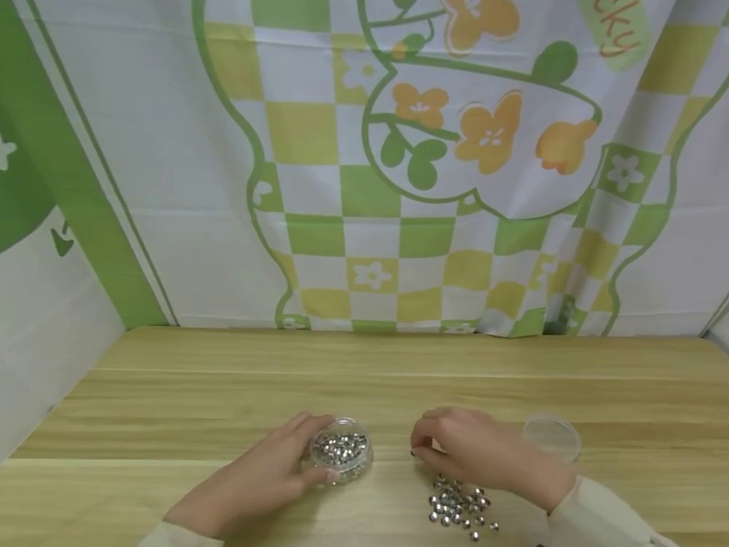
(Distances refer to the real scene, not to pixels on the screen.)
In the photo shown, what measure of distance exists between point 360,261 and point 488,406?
28.4cm

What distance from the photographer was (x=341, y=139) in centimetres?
44.5

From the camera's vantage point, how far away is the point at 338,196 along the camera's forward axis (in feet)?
1.564

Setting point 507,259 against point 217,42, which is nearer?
point 217,42

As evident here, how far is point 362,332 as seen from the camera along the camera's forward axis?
26.07 inches

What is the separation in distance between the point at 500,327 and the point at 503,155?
0.331m

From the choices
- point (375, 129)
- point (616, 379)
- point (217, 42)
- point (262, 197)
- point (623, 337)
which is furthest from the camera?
point (623, 337)

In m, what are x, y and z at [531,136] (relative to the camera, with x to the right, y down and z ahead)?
(0.197, -0.182, 0.435)

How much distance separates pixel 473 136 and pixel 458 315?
1.026ft

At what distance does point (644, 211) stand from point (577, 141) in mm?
167

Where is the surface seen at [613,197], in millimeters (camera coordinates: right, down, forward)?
(344, -117, 492)

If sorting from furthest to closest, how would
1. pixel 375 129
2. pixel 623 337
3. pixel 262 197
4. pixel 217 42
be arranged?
pixel 623 337, pixel 262 197, pixel 375 129, pixel 217 42

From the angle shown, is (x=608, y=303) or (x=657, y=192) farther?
(x=608, y=303)

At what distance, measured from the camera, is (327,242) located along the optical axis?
20.50 inches

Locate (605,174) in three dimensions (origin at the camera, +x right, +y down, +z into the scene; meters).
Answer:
(0.335, -0.154, 0.497)

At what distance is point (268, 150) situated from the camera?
44.8 cm

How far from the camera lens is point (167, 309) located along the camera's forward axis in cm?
66.6

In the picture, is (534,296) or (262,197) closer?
(262,197)

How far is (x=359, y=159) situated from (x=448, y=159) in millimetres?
104

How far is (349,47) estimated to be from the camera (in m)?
0.395

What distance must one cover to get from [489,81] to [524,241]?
232mm

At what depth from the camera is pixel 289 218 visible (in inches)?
19.88

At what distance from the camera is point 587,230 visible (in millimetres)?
552
